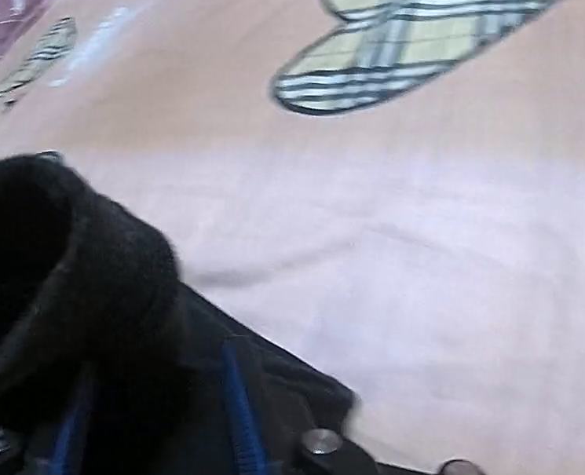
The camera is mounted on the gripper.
Which one's further back, the spot at column 76, row 428 or the spot at column 345, row 352?
Answer:
The spot at column 345, row 352 sits farther back.
Which one's further back, the spot at column 554, row 134 or the spot at column 74, row 400?
Answer:
The spot at column 554, row 134 sits farther back.
Which one's further back, the spot at column 398, row 411 or the spot at column 396, row 71?
Answer:
The spot at column 396, row 71 sits farther back.
What's the camera's distance to the spot at column 358, row 32 (millimeters)? No need to be exact.
Answer:
The camera is 309mm from the spot at column 358, row 32.
Please determine how far apart the spot at column 76, row 428 and the spot at column 396, row 71 are. Use millimeters. No need to be exact.
Answer:
Just about 255mm.
What's the 3D distance the spot at column 74, row 400 to the spot at column 358, row 32 (millimeters)? No need to be exact.
Answer:
297mm
